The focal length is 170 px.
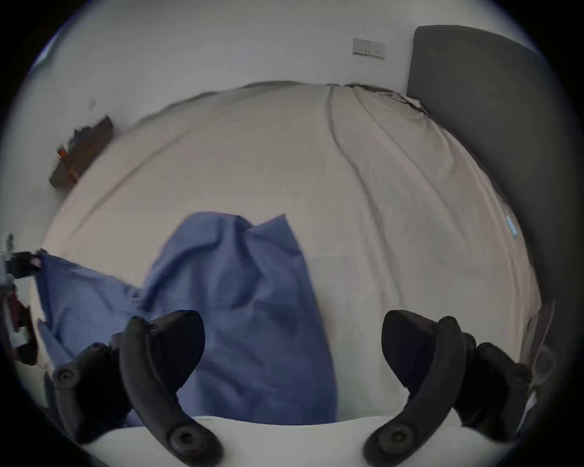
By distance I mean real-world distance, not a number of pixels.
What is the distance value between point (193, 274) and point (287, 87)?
0.900 meters

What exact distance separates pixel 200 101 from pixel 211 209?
875mm

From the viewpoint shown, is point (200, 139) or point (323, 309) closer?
point (323, 309)

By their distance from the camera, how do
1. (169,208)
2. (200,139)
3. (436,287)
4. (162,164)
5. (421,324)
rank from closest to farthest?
(421,324) → (436,287) → (169,208) → (162,164) → (200,139)

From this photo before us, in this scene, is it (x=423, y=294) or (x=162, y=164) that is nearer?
(x=423, y=294)

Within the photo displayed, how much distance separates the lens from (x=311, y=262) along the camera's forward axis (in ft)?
0.548

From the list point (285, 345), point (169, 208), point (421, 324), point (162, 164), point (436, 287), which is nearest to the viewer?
point (421, 324)

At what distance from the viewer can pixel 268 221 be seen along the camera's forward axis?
194mm

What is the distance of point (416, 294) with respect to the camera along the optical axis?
141mm

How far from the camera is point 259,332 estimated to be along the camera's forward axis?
13.1cm

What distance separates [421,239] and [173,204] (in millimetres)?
347

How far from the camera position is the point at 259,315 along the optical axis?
5.47 inches

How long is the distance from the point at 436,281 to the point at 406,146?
0.300m

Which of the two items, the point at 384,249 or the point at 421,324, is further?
the point at 384,249

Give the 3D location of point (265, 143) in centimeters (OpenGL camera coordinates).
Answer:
(-5.0, 17.1, -29.7)

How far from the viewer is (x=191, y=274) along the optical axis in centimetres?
16.5

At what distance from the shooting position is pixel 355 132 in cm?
31.7

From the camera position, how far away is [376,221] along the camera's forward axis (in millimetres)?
191

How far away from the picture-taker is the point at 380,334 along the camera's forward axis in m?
0.126

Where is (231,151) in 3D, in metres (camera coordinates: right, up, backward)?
(-0.112, 0.154, -0.289)

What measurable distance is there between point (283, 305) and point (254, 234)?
0.260ft

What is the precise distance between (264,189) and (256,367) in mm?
203

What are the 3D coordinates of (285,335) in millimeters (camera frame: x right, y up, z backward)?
(-5, -83, -127)
